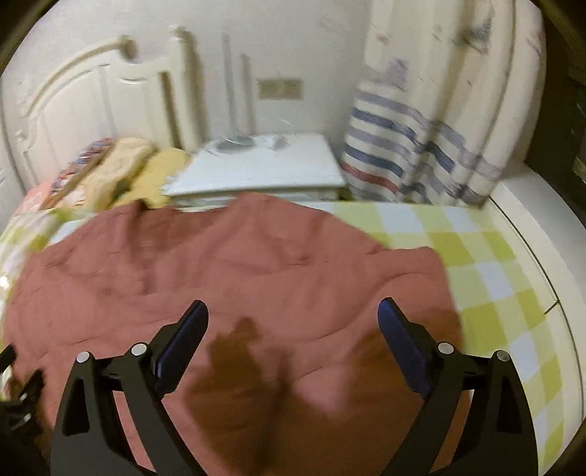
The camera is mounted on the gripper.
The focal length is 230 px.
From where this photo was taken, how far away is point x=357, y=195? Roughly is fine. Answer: 689 mm.
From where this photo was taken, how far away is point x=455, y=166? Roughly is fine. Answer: 294 mm.
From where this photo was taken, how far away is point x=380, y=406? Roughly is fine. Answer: 92 mm.
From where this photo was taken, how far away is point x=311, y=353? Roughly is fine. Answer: 119 mm.
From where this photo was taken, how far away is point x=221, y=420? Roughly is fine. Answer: 83 mm.
